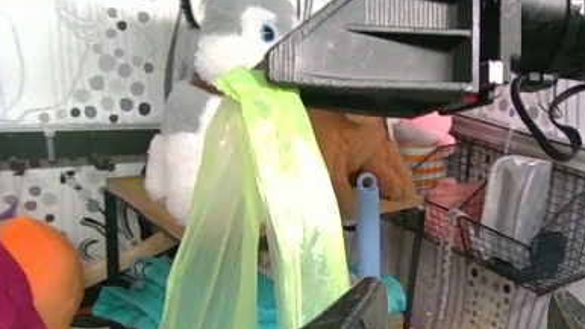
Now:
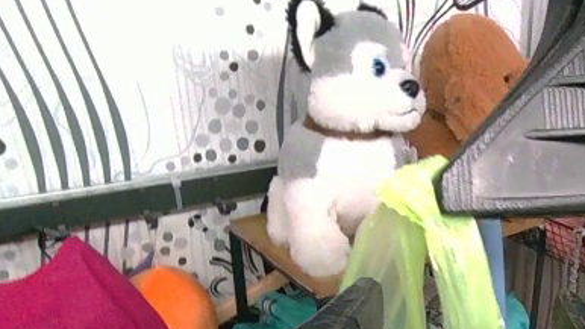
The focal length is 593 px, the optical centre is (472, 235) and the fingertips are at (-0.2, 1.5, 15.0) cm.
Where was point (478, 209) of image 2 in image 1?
[298, 83]
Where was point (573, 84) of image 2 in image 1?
out of view
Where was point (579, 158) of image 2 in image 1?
[393, 52]
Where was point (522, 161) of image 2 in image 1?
[341, 48]
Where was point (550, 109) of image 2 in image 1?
[370, 9]
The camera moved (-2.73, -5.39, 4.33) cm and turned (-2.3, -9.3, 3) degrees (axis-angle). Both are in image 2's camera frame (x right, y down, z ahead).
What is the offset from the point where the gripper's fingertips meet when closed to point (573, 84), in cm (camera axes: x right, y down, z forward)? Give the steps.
Same point in image 1: out of view, so can't triangulate
Depth ≈ 17.0 cm
Right of the camera = (x - centre x) · depth / focal length = (573 - 472) · 17.0 / 593 = 2.9 cm
Down from the camera = (y - centre y) · depth / focal length = (84 - 235) · 17.0 / 593 = -4.3 cm
Offset = (right, down, depth) - fingertips = (2.9, -4.3, 17.0) - (-0.2, 1.5, 15.0) = (3.1, -5.8, 2.0) cm
Would the fingertips close on that exact spot? no
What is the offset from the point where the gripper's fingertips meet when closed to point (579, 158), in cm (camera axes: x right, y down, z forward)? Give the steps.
Same point in image 1: (393, 52)
Lens distortion: small
Without the rotation = (393, 52) rotated by (2.3, 9.3, -3) degrees = (479, 29)
Disparity in y = 29 - 158 = -129 px
Pixels from centre = 29 - 235 = -206 px
Depth = (focal length · move down - pixels from centre · move ahead) / disparity = (593 · (-5.39) - (-206) · 4.33) / (-129) = (-3196.27 - (-891.98)) / (-129) = -2304.29 / (-129) = 17.9 cm
Right of the camera = (x - centre x) · depth / focal length = (579 - 472) · 17.9 / 593 = 3.2 cm
Down from the camera = (y - centre y) · depth / focal length = (158 - 235) · 17.9 / 593 = -2.3 cm
Offset = (right, down, depth) - fingertips = (3.2, -2.3, 17.9) - (-0.2, 1.5, 15.0) = (3.4, -3.8, 2.9) cm
Would the fingertips close on that exact spot? no
